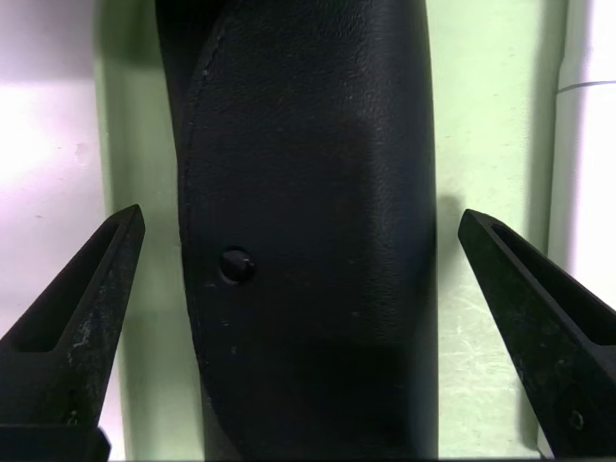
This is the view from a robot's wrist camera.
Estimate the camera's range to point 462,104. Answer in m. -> Somewhere near 0.133 m.
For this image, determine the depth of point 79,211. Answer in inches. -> Around 5.4 in.
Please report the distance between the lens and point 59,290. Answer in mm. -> Looks like 82 mm.
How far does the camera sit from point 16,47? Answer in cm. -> 13.1 cm or so.
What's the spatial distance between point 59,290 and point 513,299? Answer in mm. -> Approximately 98 mm.
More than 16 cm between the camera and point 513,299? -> no
